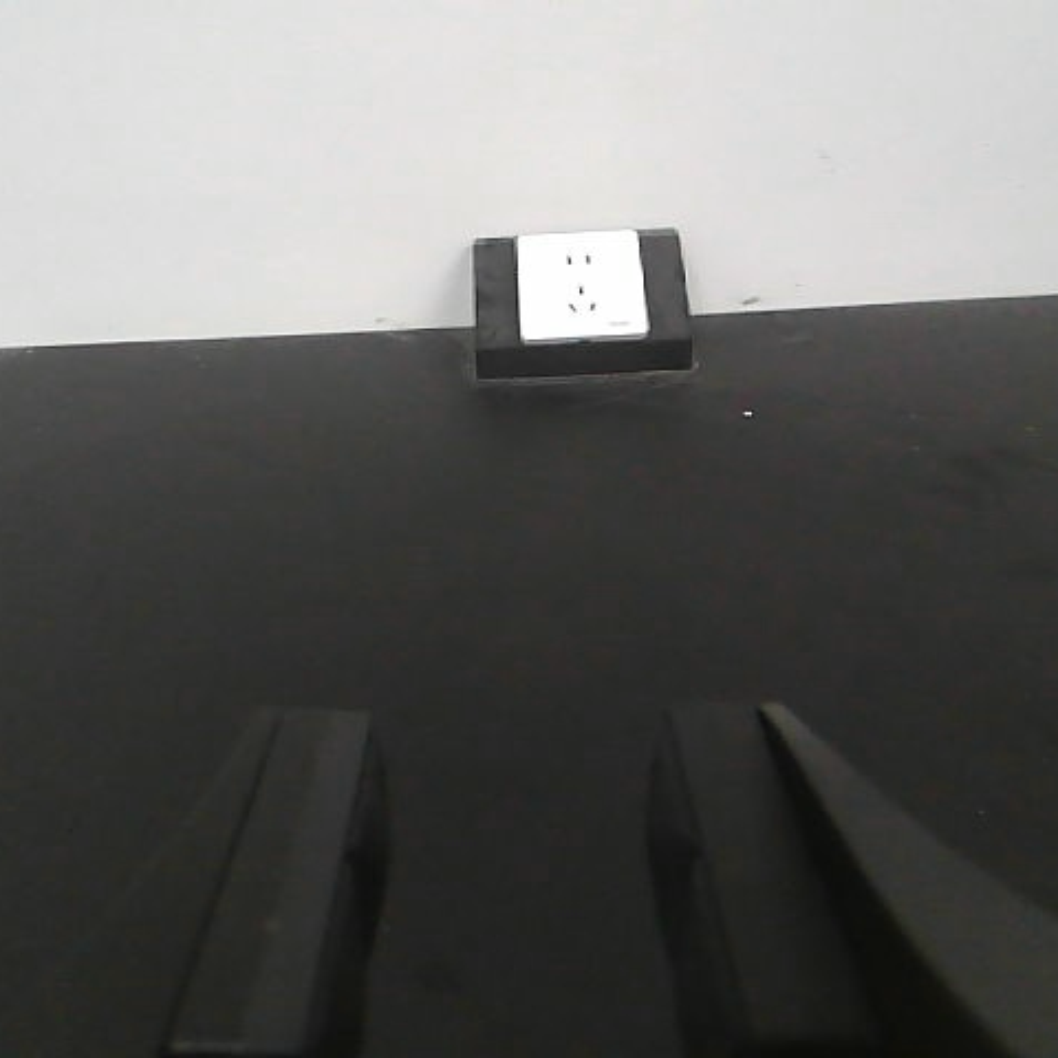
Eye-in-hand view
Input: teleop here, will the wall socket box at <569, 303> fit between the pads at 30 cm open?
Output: Yep.
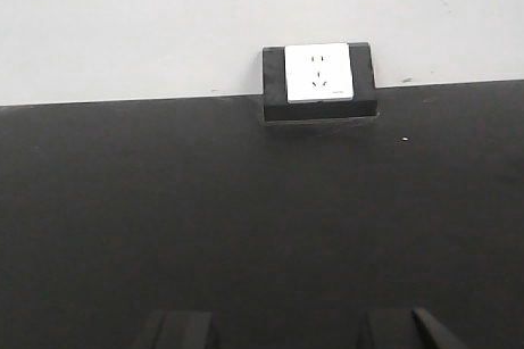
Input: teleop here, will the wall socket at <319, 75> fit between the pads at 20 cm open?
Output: Yep.
